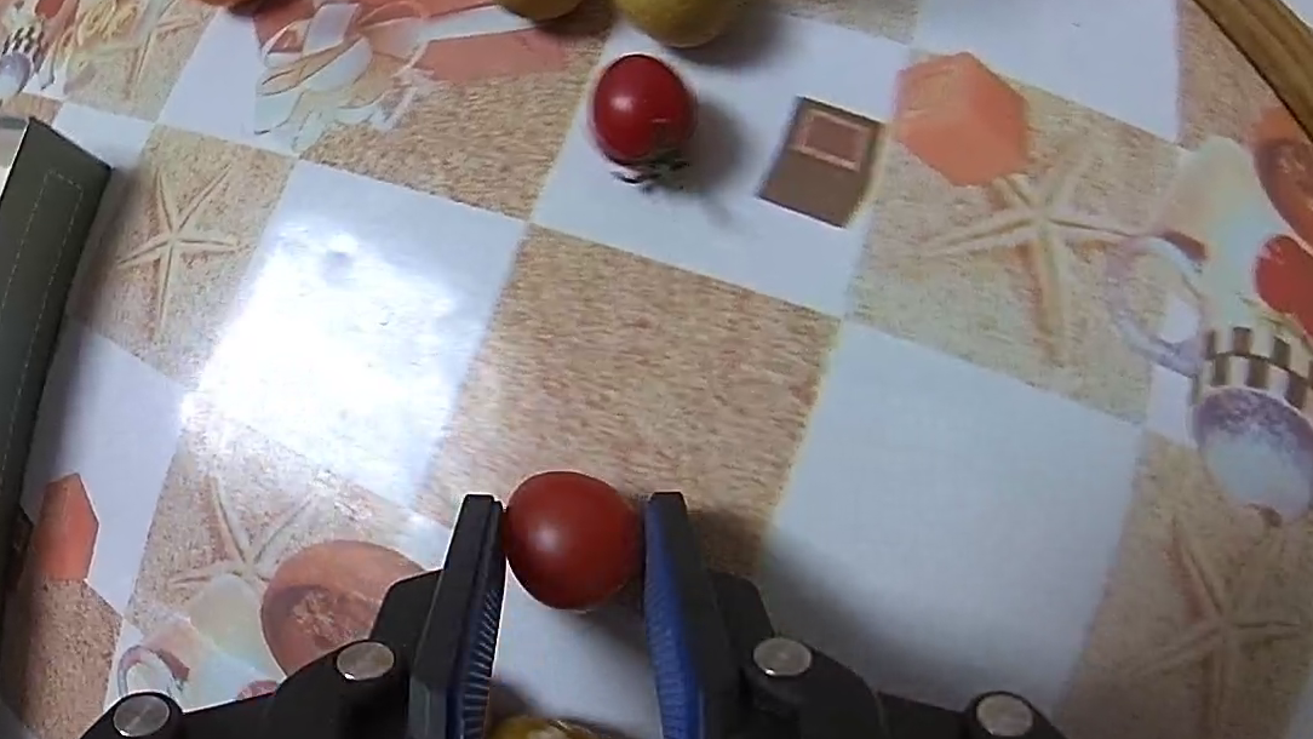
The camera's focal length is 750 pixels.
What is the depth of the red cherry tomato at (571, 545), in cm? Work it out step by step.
Real span ~ 2.3 cm
Edge pixels: (571, 471), (571, 611)
Span in pixels = 611 - 471 = 140 px
Distance from the camera = focal length * real span / span in pixels = 750 * 2.3 / 140 = 12.3 cm
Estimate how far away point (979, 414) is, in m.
0.120
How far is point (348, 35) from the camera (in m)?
0.181
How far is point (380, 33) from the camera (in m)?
0.178
